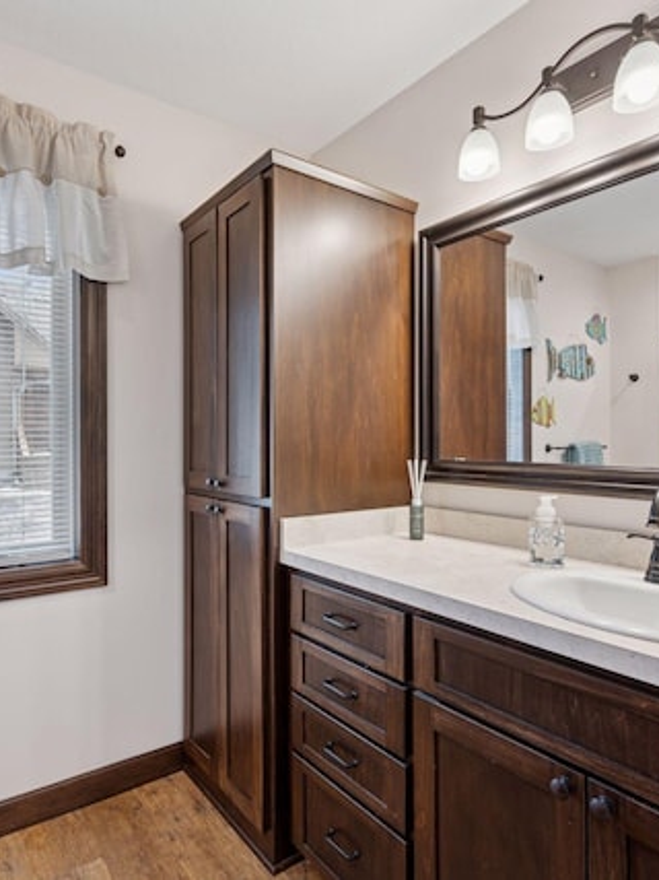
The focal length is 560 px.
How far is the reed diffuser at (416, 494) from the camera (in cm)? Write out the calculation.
Opposite edges: (417, 458), (417, 540)
Actual span ~ 27.3 cm
Span in the image = 540 - 458 = 82 px
Distance from the camera = focal length * actual span / span in the image = 560 * 27.3 / 82 = 186.4 cm
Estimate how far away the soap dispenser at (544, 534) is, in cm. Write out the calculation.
Opposite edges: (546, 494), (546, 565)
Actual span ~ 18.9 cm
Span in the image = 565 - 494 = 71 px
Distance from the camera = focal length * actual span / span in the image = 560 * 18.9 / 71 = 149.1 cm
